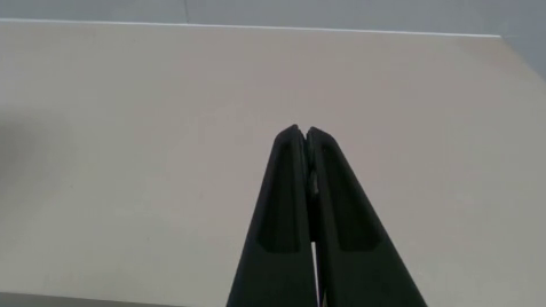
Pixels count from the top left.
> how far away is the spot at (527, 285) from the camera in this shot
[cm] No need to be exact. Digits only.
32
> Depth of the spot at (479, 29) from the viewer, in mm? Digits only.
664
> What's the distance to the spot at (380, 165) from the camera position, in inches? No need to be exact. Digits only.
17
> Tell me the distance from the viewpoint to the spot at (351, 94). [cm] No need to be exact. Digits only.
53
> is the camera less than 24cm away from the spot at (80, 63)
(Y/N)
N.
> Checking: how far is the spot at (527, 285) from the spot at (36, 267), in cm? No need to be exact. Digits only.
43
